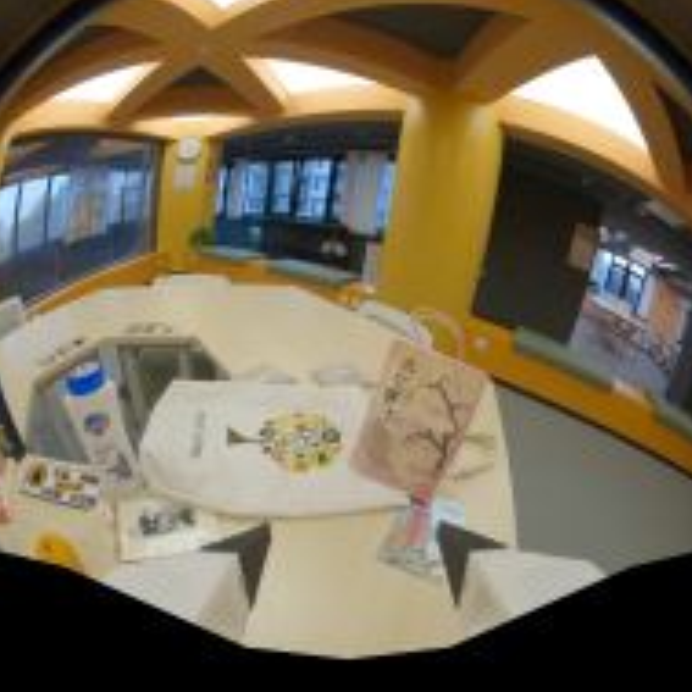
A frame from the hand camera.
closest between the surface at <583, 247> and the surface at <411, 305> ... The surface at <411, 305>
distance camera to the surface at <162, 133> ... 9.7 feet
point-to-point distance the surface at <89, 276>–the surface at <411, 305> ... 11.8 feet
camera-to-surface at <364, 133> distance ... 11.4 feet
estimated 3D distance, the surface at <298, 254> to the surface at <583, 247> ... 14.2 feet
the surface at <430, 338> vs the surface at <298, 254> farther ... The surface at <298, 254>
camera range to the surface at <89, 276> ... 9.1 feet
